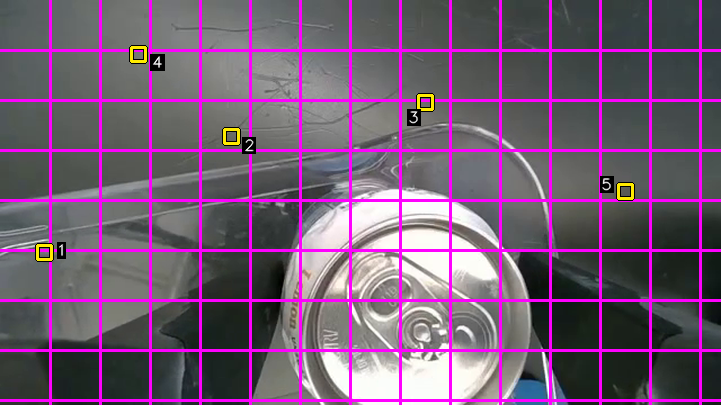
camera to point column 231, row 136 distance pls 19.1 cm
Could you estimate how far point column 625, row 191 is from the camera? 22.6 cm
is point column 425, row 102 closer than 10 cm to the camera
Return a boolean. false
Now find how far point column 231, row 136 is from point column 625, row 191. 23.7 cm
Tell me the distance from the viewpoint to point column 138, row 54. 18.3 cm
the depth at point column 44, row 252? 18.0 cm
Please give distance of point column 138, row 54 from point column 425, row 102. 15.2 cm
